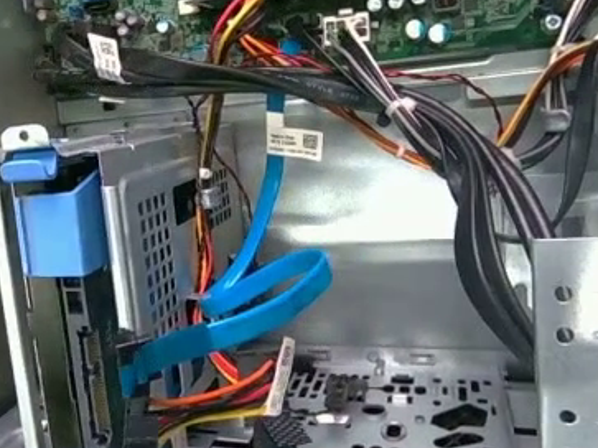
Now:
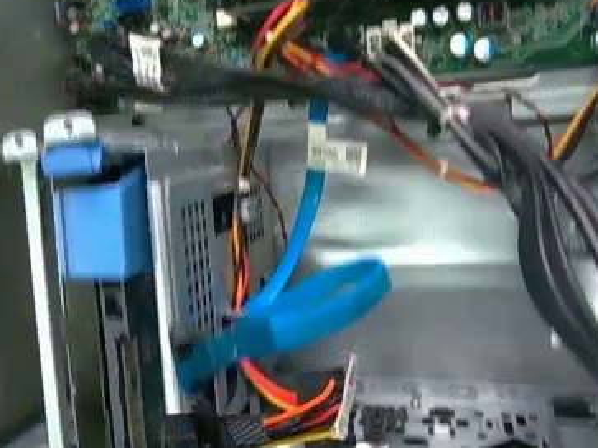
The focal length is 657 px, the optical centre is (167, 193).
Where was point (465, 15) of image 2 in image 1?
[419, 1]
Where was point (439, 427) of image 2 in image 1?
[397, 395]
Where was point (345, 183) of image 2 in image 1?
[305, 165]
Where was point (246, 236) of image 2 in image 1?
[209, 221]
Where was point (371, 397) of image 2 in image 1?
[336, 366]
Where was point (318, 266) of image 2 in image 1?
[285, 243]
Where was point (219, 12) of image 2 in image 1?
out of view
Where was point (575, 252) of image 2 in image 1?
[506, 237]
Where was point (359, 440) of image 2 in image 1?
[321, 410]
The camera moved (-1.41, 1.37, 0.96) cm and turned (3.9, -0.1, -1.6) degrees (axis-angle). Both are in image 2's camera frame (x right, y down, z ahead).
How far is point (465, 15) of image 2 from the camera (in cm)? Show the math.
In image 1: (419, 1)
Lens distortion: small
Corrected for the turn = (419, 1) rotated by (-3.9, 0.1, 1.6) degrees = (421, 56)
Shift in x = 421 - 465 = -44 px
Pixels from centre = 421 - 167 = 254 px
Depth = (focal length * move right - pixels from centre * move ahead) / shift = (657 * (-1.41) - 254 * 0.96) / (-44) = (-926.37 - 243.84) / (-44) = -1170.21 / (-44) = 26.6 cm
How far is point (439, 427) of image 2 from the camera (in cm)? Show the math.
In image 1: (397, 395)
Lens distortion: small
Corrected for the turn = (397, 395) rotated by (-3.9, 0.1, 1.6) degrees = (397, 452)
Shift in x = 397 - 439 = -42 px
Pixels from centre = 397 - 167 = 230 px
Depth = (focal length * move right - pixels from centre * move ahead) / shift = (657 * (-1.41) - 230 * 0.96) / (-42) = (-926.37 - 220.8) / (-42) = -1147.17 / (-42) = 27.3 cm
